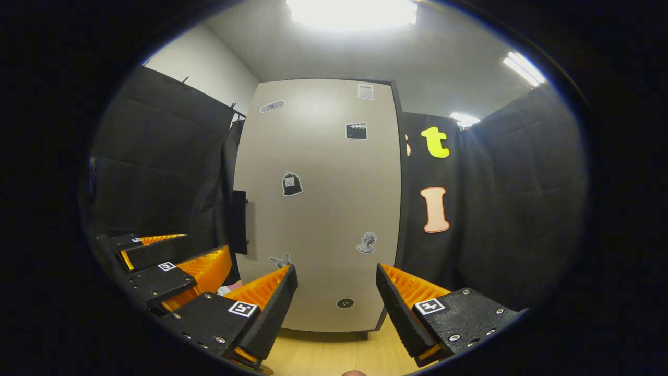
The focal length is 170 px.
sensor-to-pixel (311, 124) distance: 29.4 centimetres
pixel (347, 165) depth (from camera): 29.2 centimetres
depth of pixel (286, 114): 29.2 centimetres
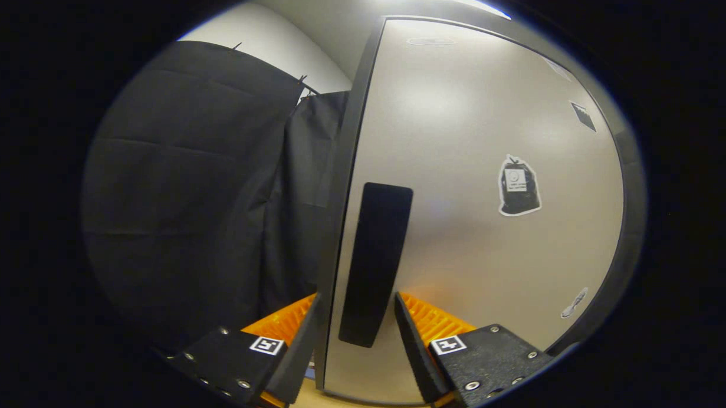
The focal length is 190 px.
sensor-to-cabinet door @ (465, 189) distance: 12.2 centimetres
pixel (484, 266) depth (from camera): 11.3 centimetres
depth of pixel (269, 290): 80.7 centimetres
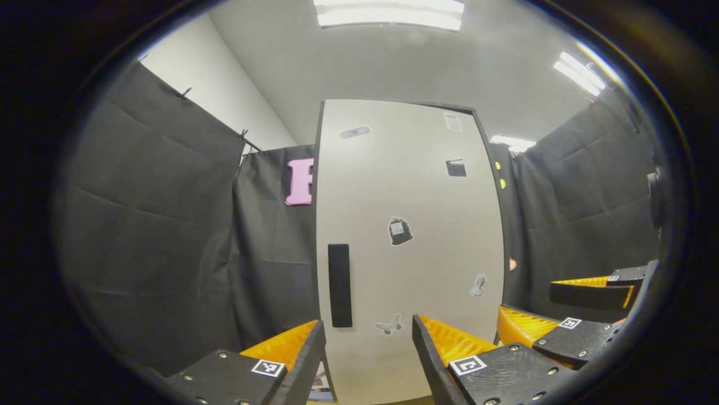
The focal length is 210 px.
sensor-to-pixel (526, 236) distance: 90.6 centimetres
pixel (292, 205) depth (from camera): 118.4 centimetres
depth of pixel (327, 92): 230.4 centimetres
